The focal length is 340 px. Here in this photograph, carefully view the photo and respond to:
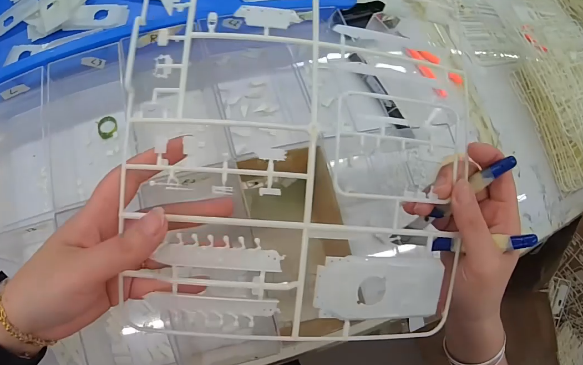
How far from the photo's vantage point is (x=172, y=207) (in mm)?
214

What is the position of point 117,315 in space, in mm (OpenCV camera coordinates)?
(-178, 136, 302)

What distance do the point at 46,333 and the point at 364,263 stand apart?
214mm

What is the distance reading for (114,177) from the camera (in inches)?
7.52

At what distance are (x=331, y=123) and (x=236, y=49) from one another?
0.517 ft

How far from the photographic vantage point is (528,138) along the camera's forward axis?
539 mm

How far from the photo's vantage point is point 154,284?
212 millimetres

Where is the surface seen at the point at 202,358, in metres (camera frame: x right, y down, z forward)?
(-0.090, 0.185, 0.317)

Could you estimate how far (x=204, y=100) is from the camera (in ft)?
1.317

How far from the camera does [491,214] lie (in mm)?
226

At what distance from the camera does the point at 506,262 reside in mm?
211

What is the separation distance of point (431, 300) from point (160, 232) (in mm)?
188

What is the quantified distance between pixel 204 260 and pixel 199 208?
4.1 centimetres

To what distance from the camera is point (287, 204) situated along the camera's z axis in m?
0.375

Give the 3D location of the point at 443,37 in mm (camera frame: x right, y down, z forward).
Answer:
(281, -266, 540)

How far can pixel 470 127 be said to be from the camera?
0.495 m
